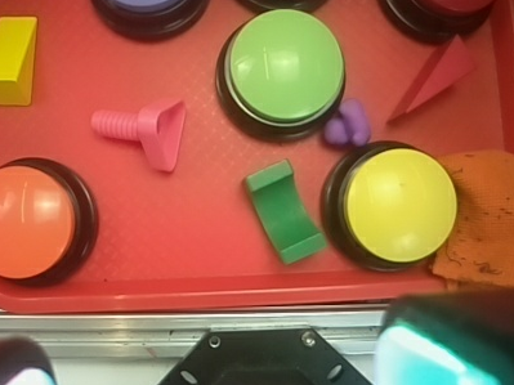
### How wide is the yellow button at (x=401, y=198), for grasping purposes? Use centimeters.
7.0

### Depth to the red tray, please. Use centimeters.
30.1

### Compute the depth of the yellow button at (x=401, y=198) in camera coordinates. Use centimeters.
26.4

